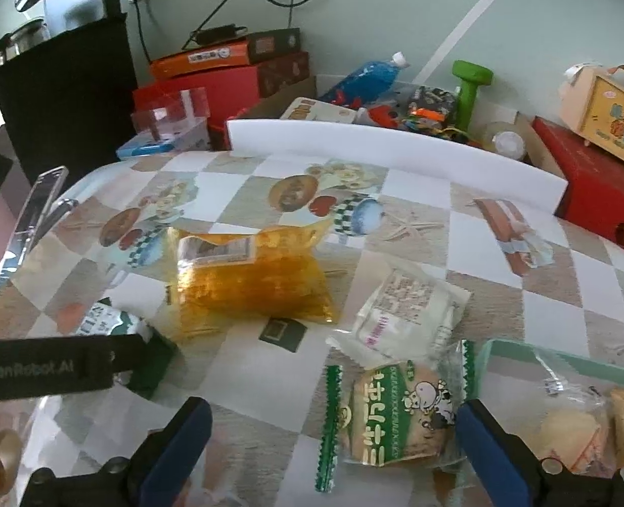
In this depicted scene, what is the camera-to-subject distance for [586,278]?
0.631 feet

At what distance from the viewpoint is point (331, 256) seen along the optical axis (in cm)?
22.1

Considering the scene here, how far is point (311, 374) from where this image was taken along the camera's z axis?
16.1 cm

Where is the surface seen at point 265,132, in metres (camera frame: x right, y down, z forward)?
(-0.057, -0.150, 0.360)

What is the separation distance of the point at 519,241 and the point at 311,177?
19.4cm

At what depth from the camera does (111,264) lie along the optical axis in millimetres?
234

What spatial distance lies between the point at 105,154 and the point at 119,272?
43.7cm

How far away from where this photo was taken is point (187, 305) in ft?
0.552

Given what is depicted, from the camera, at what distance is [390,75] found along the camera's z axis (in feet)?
1.545

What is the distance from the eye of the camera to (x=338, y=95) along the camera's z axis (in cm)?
47.6

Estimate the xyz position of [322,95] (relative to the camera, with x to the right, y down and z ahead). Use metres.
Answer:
(0.017, -0.341, 0.603)

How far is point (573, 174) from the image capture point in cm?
29.0

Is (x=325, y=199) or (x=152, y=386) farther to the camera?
(x=325, y=199)

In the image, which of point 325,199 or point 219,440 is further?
point 325,199

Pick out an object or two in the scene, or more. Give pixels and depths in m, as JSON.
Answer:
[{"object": "white pack", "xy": [407, 308], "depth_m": 0.167}, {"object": "green dumbbell", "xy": [470, 86], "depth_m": 0.443}, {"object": "biscuit pack", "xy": [98, 318], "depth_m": 0.165}, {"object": "green cow-print snack pack", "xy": [397, 420], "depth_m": 0.107}, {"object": "white foam board", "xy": [392, 141], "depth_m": 0.314}, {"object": "yellow bag", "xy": [250, 278], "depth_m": 0.163}]

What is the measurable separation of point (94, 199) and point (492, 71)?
655 mm

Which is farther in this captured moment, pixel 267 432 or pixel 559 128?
pixel 559 128

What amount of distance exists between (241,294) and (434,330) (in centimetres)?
10.7
